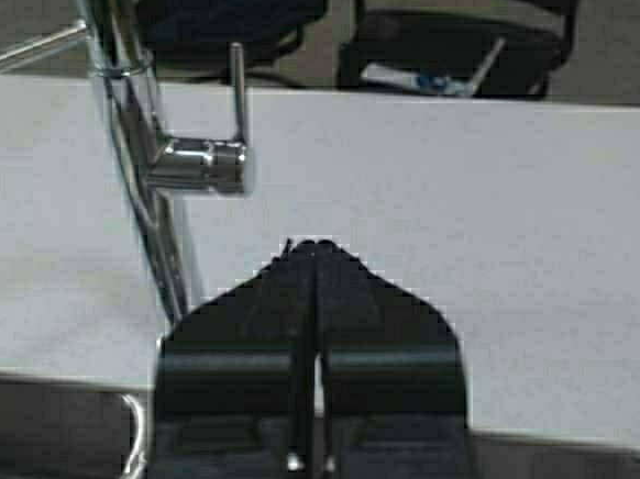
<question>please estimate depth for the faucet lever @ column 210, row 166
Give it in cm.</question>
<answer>The depth of the faucet lever @ column 210, row 166 is 43.8 centimetres.</answer>
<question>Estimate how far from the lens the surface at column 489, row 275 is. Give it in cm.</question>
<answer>The depth of the surface at column 489, row 275 is 62.4 centimetres.</answer>
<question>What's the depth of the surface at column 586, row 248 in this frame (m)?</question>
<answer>Measured from the camera, the surface at column 586, row 248 is 0.645 metres away.</answer>
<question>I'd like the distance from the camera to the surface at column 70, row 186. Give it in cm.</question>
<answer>Measured from the camera, the surface at column 70, row 186 is 73.4 centimetres away.</answer>
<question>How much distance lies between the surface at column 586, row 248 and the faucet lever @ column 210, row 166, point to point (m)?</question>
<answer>The surface at column 586, row 248 and the faucet lever @ column 210, row 166 sit about 0.380 metres from each other.</answer>
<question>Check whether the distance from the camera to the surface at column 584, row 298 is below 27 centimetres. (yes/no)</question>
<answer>no</answer>
